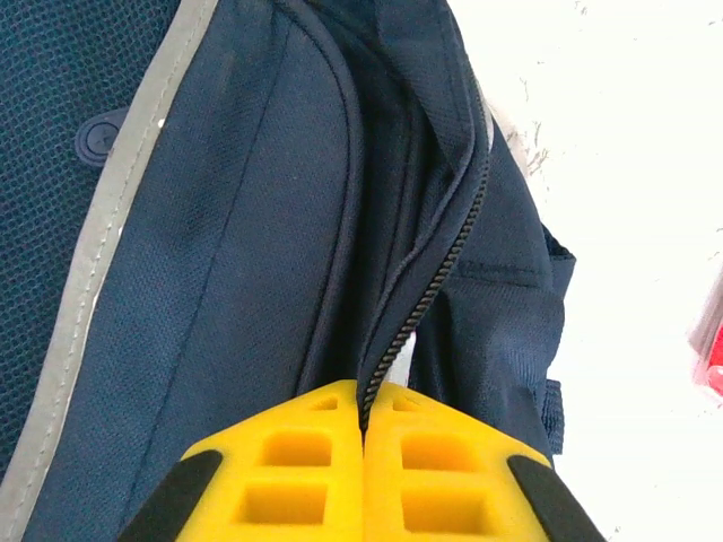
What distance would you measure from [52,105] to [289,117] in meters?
0.057

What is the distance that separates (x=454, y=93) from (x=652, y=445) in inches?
6.66

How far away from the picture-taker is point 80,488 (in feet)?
0.321

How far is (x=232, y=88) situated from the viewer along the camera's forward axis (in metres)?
0.109

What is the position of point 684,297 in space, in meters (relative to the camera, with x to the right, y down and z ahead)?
(0.140, 0.012, 0.189)

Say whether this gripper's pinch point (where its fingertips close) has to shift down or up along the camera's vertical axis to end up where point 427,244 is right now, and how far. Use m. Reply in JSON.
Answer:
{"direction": "up", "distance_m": 0.034}

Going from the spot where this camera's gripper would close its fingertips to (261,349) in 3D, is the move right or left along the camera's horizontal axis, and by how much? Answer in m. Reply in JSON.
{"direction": "left", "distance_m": 0.024}

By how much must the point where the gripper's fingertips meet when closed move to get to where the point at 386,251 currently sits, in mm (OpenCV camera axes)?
(6, -34, 18)

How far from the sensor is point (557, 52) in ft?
0.651

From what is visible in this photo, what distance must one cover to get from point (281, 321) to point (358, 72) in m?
0.070

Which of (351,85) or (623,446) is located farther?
(623,446)

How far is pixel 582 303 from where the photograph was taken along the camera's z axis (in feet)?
0.603

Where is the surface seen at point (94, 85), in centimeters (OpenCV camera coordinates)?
(-6.5, -4.5, 10.7)

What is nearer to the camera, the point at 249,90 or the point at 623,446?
the point at 249,90

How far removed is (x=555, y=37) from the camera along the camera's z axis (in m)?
0.199

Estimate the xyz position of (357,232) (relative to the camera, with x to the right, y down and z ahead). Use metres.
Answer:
(-0.001, -0.010, 0.115)

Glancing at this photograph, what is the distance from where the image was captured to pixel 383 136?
4.63 inches

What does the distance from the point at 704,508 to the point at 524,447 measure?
0.570 feet

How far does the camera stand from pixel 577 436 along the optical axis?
17.6cm

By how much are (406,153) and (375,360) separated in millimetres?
58

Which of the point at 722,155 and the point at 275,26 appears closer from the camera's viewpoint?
the point at 275,26

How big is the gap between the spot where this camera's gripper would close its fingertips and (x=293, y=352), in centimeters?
2.1

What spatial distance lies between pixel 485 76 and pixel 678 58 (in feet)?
0.315

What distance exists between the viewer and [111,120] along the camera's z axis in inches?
4.17

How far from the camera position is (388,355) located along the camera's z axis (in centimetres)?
8.2
